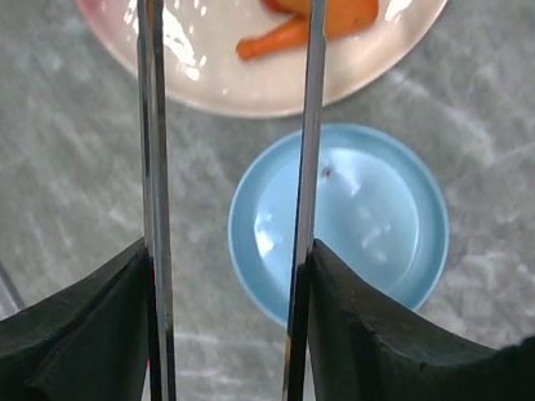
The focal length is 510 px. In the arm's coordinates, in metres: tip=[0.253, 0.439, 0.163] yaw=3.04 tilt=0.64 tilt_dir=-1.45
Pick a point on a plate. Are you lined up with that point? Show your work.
Plate: at (214, 7)
Going straight down, the gripper lands at: (279, 158)
Gap right in the picture ≈ -0.036 m
Gap up in the picture ≈ 0.079 m
Picture right, in the arm's axes = (cos(yaw), sin(yaw)) = (cos(3.04), sin(3.04)) = (-0.995, 0.101)
Picture up, in the arm's axes = (-sin(yaw), cos(yaw)) = (-0.101, -0.995)
Move = gap right · picture right + gap up · picture up = -0.036 · (-0.995, 0.101) + 0.079 · (-0.101, -0.995) = (0.028, -0.082) m
Target = tip + move = (0.253, 0.439) + (0.028, -0.082) = (0.281, 0.357) m
Distance to move = √(0.028² + (-0.082)²) = 0.087 m
Lined up (within 0.02 m)? 0.087 ≥ 0.02, so no
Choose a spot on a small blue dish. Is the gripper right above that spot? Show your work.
Small blue dish: at (380, 201)
Going straight down, the gripper lands at: (279, 158)
Gap right in the picture ≈ 0.056 m
Gap up in the picture ≈ -0.023 m
Picture right, in the arm's axes = (cos(yaw), sin(yaw)) = (cos(3.04), sin(3.04)) = (-0.995, 0.101)
Picture up, in the arm's axes = (-sin(yaw), cos(yaw)) = (-0.101, -0.995)
Move = gap right · picture right + gap up · picture up = 0.056 · (-0.995, 0.101) + (-0.023) · (-0.101, -0.995) = (-0.053, 0.029) m
Target = tip + move = (0.253, 0.439) + (-0.053, 0.029) = (0.200, 0.468) m
Distance to move = √((-0.053)² + 0.029²) = 0.060 m
Lined up (within 0.02 m)? 0.060 ≥ 0.02, so no
